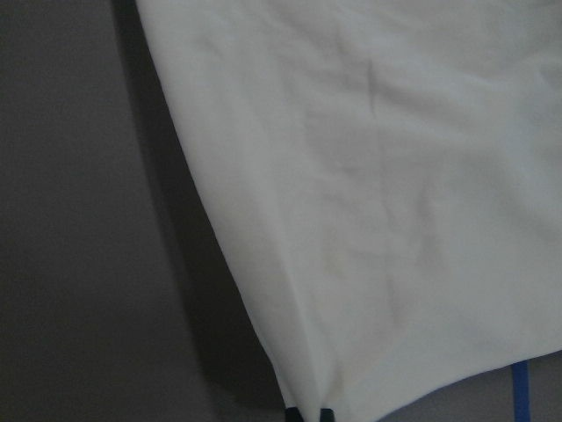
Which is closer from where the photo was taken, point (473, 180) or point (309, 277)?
point (309, 277)

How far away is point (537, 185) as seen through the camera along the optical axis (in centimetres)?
21.6

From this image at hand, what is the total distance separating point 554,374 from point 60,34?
11.22 inches

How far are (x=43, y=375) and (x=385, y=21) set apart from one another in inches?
8.03

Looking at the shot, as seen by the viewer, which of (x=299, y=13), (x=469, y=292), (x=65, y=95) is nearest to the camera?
(x=65, y=95)

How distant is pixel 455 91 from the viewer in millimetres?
199

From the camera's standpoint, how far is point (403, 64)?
0.19 metres

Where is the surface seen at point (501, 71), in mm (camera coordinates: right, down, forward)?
(114, -73, 210)

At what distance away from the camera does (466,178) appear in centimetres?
20.0

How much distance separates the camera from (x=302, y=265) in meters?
0.17

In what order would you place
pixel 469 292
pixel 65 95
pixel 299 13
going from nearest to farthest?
pixel 65 95
pixel 299 13
pixel 469 292

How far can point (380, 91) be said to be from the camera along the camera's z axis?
188 mm

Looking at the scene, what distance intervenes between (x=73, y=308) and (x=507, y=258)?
20.2 cm

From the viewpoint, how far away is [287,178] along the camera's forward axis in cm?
17.5

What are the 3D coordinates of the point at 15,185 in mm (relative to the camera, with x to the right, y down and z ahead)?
(-96, -10, 148)

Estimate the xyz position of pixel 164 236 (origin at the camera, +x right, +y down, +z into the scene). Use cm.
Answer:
(-4.7, 0.9, 16.3)

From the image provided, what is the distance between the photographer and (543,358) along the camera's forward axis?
217mm

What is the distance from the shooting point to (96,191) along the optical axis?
0.510 ft

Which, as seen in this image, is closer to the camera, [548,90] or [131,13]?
[131,13]

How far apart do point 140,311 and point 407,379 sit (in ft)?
0.39

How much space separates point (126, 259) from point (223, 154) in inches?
2.20

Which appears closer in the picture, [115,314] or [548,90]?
[115,314]
